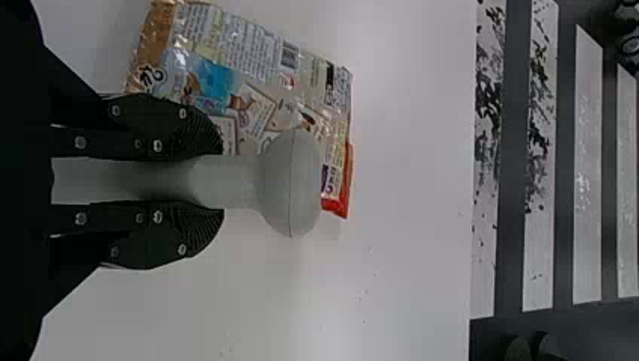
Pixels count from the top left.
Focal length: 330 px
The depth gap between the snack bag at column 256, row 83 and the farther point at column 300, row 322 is 0.07 meters.
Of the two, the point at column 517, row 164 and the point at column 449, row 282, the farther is the point at column 517, row 164.
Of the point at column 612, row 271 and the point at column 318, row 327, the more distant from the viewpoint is the point at column 612, row 271.
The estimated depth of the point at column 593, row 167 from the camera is 2.73 meters.
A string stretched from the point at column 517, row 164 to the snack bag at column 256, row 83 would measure 2.20 meters.
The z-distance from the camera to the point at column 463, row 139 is 0.52 meters.
